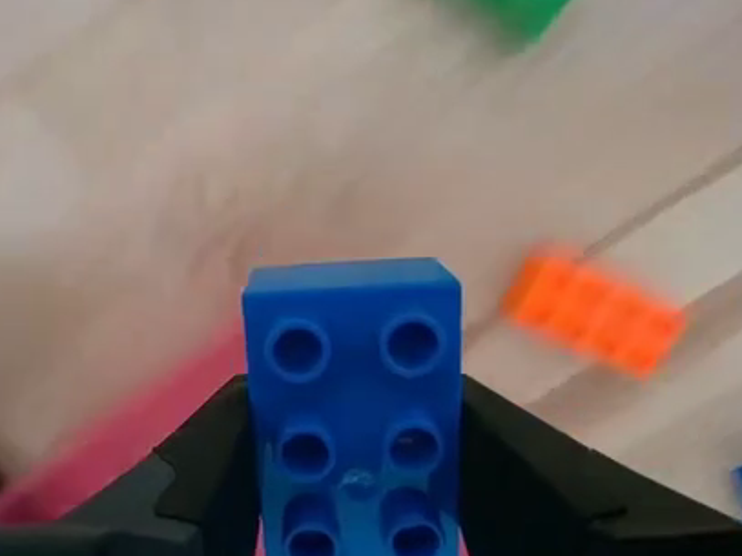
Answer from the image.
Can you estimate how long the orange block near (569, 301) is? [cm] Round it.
about 8 centimeters
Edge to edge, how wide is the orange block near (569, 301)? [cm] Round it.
about 4 centimeters
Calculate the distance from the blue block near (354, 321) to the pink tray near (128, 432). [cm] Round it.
about 22 centimeters
